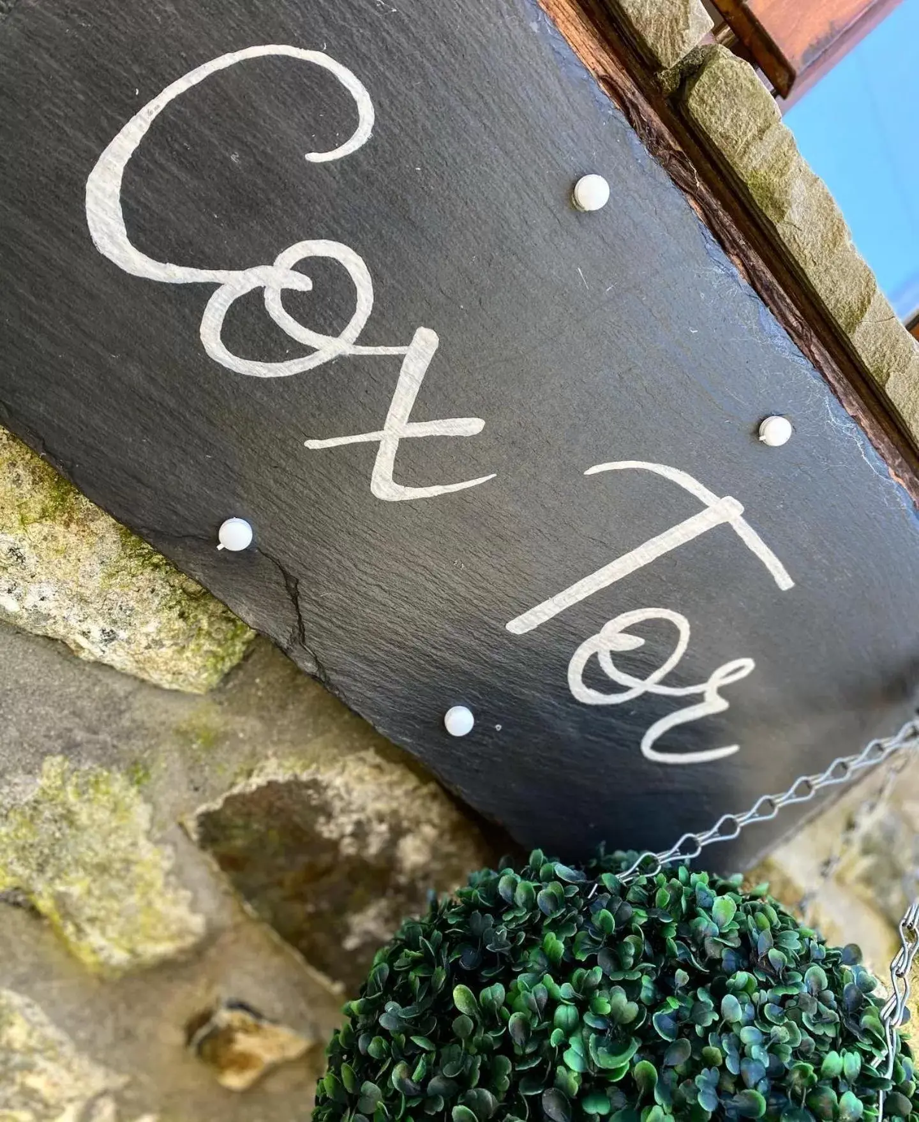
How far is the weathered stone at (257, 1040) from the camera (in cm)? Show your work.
Opposite edges: (220, 1084), (303, 1035)
True size ≈ 4.9 cm
Size in pixels = √((303 − 220)² + (1084 − 1035)²) = 96 px
Focal length ≈ 1010 px
Distance = focal length × true size ÷ size in pixels = 1010 × 4.9 ÷ 96 = 51.6 cm
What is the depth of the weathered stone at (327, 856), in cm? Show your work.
Opposite edges: (197, 815), (359, 985)
True size ≈ 11.6 cm
Size in pixels = √((359 − 197)² + (985 − 815)²) = 235 px
Distance = focal length × true size ÷ size in pixels = 1010 × 11.6 ÷ 235 = 49.9 cm
